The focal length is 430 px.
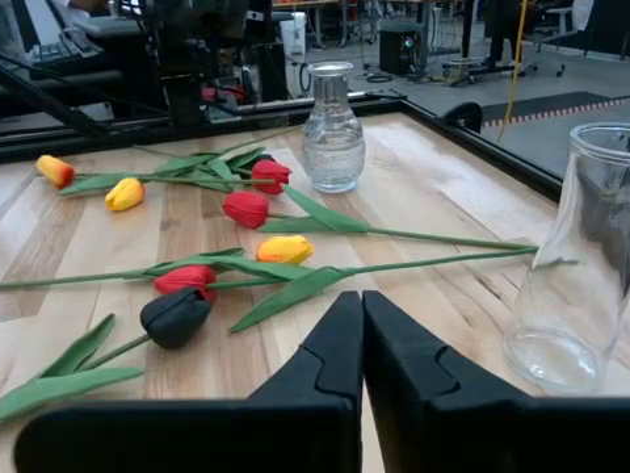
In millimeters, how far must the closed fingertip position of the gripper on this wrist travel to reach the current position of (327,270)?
221

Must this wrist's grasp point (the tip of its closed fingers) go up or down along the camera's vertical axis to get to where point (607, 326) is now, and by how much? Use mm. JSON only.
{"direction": "down", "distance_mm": 32}

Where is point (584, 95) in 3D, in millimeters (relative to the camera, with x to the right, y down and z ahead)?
(2450, -1282, 3786)

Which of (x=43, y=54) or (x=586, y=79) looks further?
(x=586, y=79)

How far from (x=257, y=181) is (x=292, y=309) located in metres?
0.192

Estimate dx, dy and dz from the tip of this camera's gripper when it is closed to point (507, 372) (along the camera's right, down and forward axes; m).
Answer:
(0.107, 0.065, 0.151)

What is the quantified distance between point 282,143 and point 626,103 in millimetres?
4152

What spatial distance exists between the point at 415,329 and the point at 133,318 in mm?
293

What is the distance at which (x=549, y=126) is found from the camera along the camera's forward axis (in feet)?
10.346

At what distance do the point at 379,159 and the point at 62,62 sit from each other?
89.1 cm

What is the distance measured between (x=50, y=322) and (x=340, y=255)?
0.237m

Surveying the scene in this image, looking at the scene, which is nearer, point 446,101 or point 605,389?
point 605,389

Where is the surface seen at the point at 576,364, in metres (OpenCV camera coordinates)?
(0.159, 0.078, 0.253)

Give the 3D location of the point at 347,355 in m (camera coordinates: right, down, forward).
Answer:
(0.005, 0.020, 0.070)

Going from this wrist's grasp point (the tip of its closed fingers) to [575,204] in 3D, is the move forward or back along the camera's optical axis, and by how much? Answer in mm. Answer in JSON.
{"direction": "forward", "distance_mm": 98}

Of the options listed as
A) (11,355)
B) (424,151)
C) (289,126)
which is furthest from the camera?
(289,126)

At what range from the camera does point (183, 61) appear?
0.641 m

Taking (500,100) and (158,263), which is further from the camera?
(500,100)

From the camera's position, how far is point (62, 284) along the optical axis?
1.203 ft

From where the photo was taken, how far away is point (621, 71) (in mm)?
4389

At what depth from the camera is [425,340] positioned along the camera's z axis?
0.247ft

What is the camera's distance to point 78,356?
0.290m

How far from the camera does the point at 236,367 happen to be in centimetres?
27.6

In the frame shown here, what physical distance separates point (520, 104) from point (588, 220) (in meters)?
4.031

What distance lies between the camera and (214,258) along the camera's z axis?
0.331 metres

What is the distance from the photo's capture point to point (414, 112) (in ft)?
2.404

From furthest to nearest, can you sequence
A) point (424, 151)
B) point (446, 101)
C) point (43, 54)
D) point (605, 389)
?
point (446, 101) → point (43, 54) → point (424, 151) → point (605, 389)
